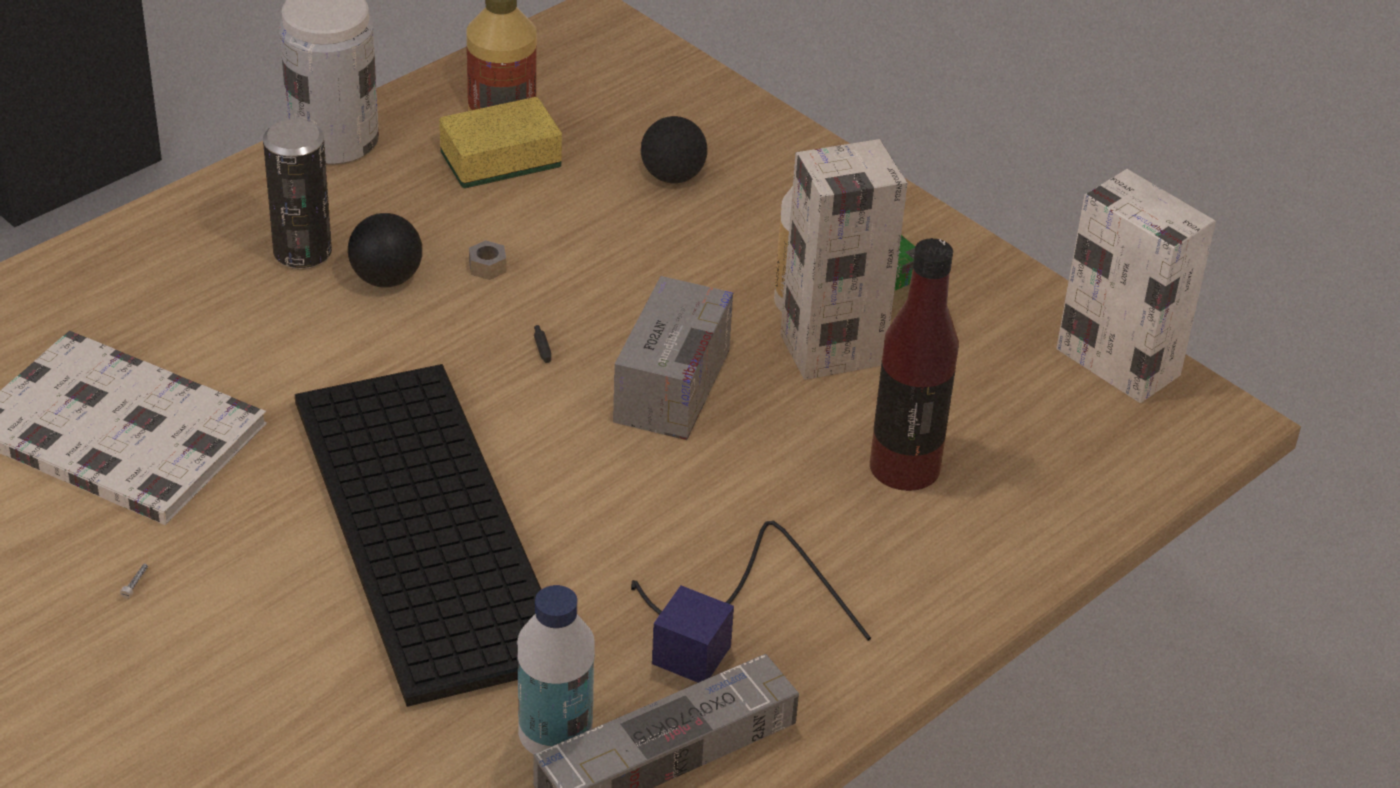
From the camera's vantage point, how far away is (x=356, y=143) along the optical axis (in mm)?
2344

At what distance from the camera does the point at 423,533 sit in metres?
1.973

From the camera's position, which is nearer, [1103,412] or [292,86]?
[1103,412]

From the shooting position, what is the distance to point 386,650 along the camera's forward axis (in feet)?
6.206

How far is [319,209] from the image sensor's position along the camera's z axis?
2199 mm

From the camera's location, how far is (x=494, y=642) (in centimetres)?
188.5

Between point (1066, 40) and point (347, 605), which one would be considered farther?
point (1066, 40)

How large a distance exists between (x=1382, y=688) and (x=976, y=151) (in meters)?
1.117

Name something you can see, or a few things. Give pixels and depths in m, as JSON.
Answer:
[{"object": "bottle", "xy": [500, 56], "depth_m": 2.347}]

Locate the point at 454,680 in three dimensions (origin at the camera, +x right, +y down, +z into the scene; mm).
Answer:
(-185, 215, 1859)

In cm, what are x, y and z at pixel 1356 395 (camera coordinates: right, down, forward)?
(87.7, 0.2, 330.3)

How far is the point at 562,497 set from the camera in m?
2.031

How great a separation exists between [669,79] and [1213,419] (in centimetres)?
68.0

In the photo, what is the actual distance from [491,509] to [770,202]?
503 millimetres

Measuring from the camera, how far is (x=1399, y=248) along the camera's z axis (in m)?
3.549

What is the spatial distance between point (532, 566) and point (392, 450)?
16.6cm

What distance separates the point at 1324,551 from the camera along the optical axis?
10.101ft

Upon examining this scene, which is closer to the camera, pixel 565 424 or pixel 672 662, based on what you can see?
pixel 672 662
